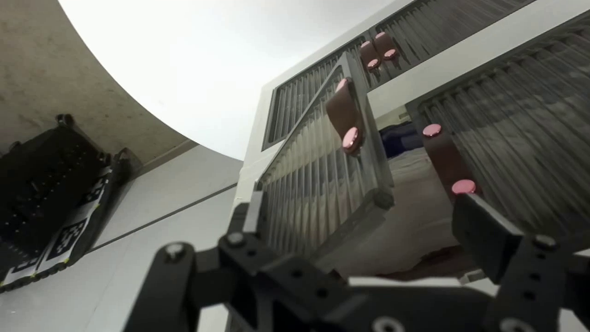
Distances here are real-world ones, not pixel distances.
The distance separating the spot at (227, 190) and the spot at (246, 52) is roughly 562 mm.
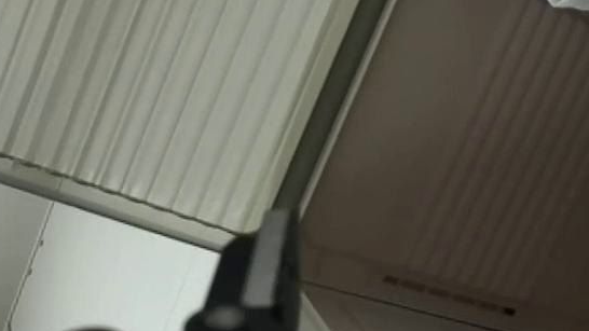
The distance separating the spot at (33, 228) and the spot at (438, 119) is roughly 2181 mm.
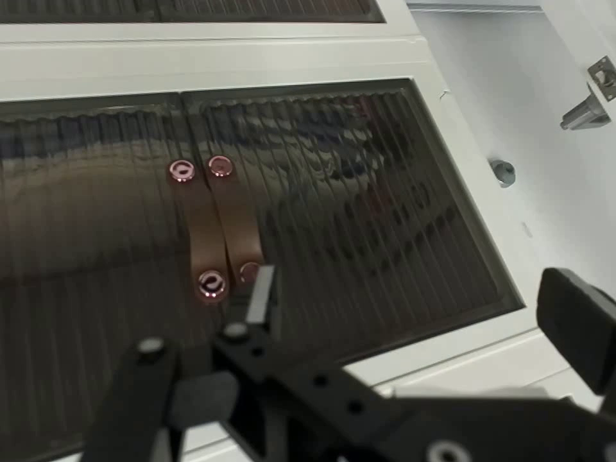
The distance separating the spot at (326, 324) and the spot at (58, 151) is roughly 199 mm.
